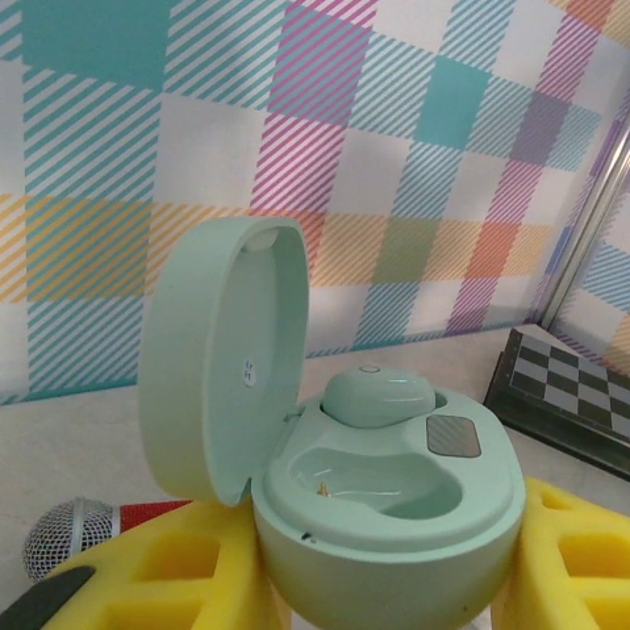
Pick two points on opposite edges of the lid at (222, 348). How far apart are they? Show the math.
True size ≈ 3.7 cm
Edges: (201, 500), (241, 217)
Size in the image = √((241 - 201)² + (500 - 217)²) = 286 px
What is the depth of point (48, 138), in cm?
35.9
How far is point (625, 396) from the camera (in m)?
0.646
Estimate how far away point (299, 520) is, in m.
0.063
